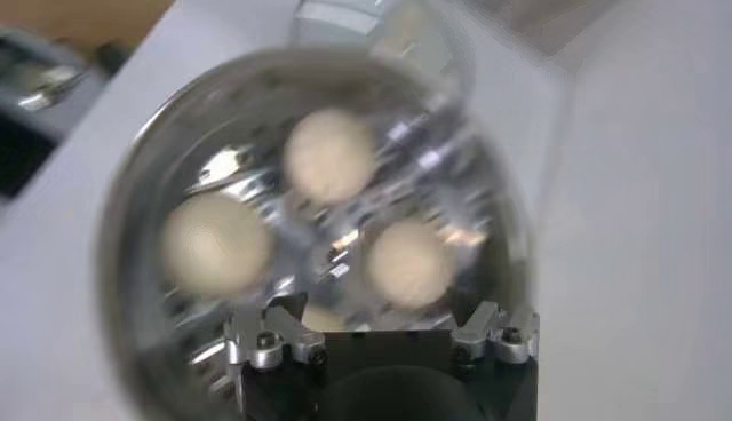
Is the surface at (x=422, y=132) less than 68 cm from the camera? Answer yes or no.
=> yes
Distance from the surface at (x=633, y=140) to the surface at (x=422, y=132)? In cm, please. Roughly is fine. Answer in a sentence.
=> They're about 57 cm apart.
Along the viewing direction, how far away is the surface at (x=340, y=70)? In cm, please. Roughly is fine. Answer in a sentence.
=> Its depth is about 29 cm.
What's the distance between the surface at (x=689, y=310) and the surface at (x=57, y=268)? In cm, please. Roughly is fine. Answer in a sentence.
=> They're about 91 cm apart.
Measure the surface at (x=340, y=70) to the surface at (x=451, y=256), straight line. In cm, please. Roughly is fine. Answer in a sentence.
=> I get 18 cm.
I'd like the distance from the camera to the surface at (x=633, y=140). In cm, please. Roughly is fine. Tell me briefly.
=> Roughly 68 cm from the viewpoint.
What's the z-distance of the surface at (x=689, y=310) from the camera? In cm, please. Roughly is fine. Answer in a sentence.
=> It's roughly 64 cm from the lens.
